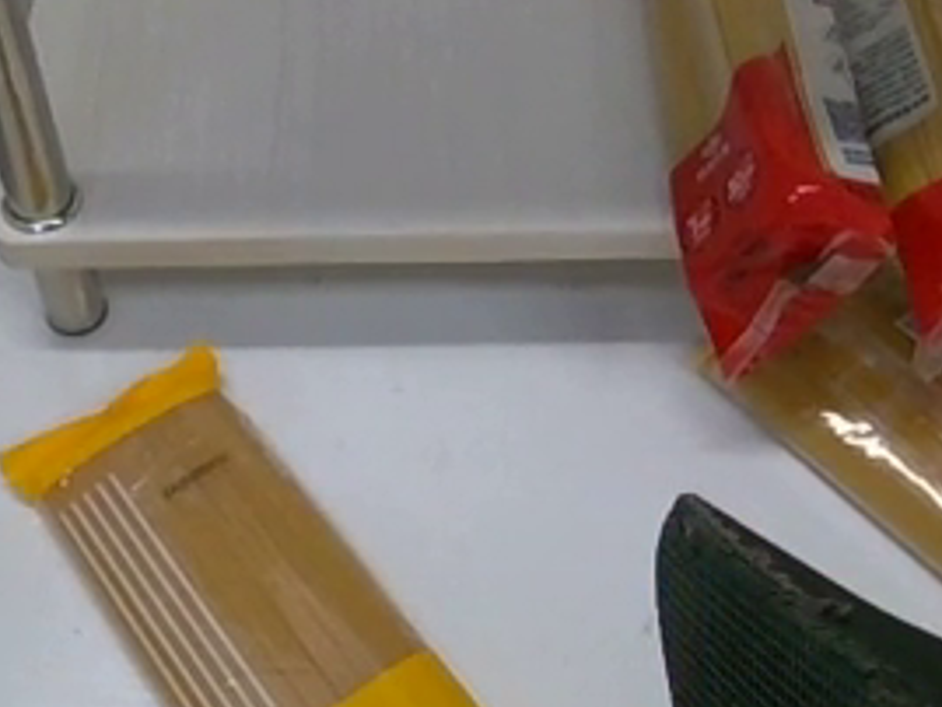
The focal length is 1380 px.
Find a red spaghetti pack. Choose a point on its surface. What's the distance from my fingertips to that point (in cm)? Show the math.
Where the fingertips would meet: pixel (248, 513), depth ≈ 14.9 cm
Red spaghetti pack: pixel (775, 190), depth ≈ 43.8 cm
Ahead = object depth - fingertip depth = 43.8 - 14.9 = 28.9 cm
Right of the fingertips ≈ 15.6 cm
Down from the fingertips ≈ -7.0 cm
Straight-line distance = √(ahead² + right² + down²) = √(28.9² + 15.6² + (-7.0)²) = 33.6 cm
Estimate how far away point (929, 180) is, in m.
0.46
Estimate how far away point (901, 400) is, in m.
0.49
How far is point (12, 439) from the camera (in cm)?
53.4
